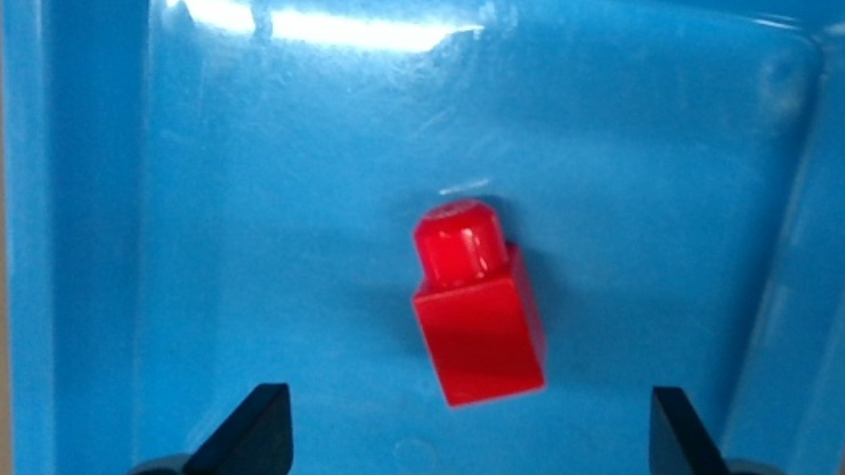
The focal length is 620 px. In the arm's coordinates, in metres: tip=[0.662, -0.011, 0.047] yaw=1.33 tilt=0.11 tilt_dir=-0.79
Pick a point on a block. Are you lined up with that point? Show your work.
Block: at (474, 308)
Where the gripper would land: (479, 380)
Error right in the image ≈ -0.001 m
Error up in the image ≈ 0.024 m
Image right, in the arm's axes = (cos(yaw), sin(yaw)) = (cos(1.33), sin(1.33)) = (0.238, 0.971)
Image up, in the arm's axes = (-sin(yaw), cos(yaw)) = (-0.971, 0.238)
Move = error right * image right + error up * image up = -0.001 * (0.238, 0.971) + 0.024 * (-0.971, 0.238) = (-0.024, 0.005) m
Target = tip + move = (0.662, -0.011) + (-0.024, 0.005) = (0.638, -0.006) m
Distance to move = sqrt((-0.024)^2 + 0.005^2) = 0.025 m
Lined up (within 0.02 m)? 0.025 >= 0.02, so no
